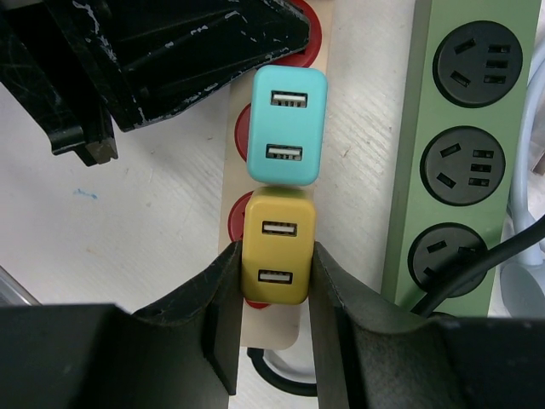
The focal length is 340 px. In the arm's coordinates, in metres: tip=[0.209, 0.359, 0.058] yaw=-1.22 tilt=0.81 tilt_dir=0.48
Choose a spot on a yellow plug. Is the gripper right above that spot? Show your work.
Yellow plug: at (281, 215)
Going straight down, the gripper lands at: (276, 250)
Gap right in the picture ≈ 0.007 m
Gap up in the picture ≈ 0.018 m
Picture right, in the arm's axes = (cos(yaw), sin(yaw)) = (cos(-1.22), sin(-1.22)) = (0.344, -0.939)
Picture up, in the arm's axes = (-sin(yaw), cos(yaw)) = (0.939, 0.344)
Move = gap right × picture right + gap up × picture up = 0.007 × (0.344, -0.939) + 0.018 × (0.939, 0.344) = (0.019, 0.000) m
Target = tip + move = (0.209, 0.359) + (0.019, 0.000) = (0.228, 0.359) m
Distance to move = √(0.019² + 0.000²) = 0.019 m
Lined up (within 0.02 m)? 0.019 < 0.02, so yes
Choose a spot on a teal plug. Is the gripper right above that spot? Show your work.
Teal plug: at (290, 94)
Going straight down, the gripper lands at: (276, 250)
Gap right in the picture ≈ 0.009 m
Gap up in the picture ≈ 0.060 m
Picture right, in the arm's axes = (cos(yaw), sin(yaw)) = (cos(-1.22), sin(-1.22)) = (0.344, -0.939)
Picture up, in the arm's axes = (-sin(yaw), cos(yaw)) = (0.939, 0.344)
Move = gap right × picture right + gap up × picture up = 0.009 × (0.344, -0.939) + 0.060 × (0.939, 0.344) = (0.059, 0.012) m
Target = tip + move = (0.209, 0.359) + (0.059, 0.012) = (0.268, 0.371) m
Distance to move = √(0.059² + 0.012²) = 0.060 m
Lined up (within 0.02 m)? 0.060 ≥ 0.02, so no
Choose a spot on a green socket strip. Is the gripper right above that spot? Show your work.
Green socket strip: at (472, 46)
Going straight down, the gripper lands at: (276, 250)
Gap right in the picture ≈ 0.085 m
Gap up in the picture ≈ 0.090 m
Picture right, in the arm's axes = (cos(yaw), sin(yaw)) = (cos(-1.22), sin(-1.22)) = (0.344, -0.939)
Picture up, in the arm's axes = (-sin(yaw), cos(yaw)) = (0.939, 0.344)
Move = gap right × picture right + gap up × picture up = 0.085 × (0.344, -0.939) + 0.090 × (0.939, 0.344) = (0.114, -0.049) m
Target = tip + move = (0.209, 0.359) + (0.114, -0.049) = (0.323, 0.310) m
Distance to move = √(0.114² + (-0.049)²) = 0.124 m
Lined up (within 0.02 m)? 0.124 ≥ 0.02, so no
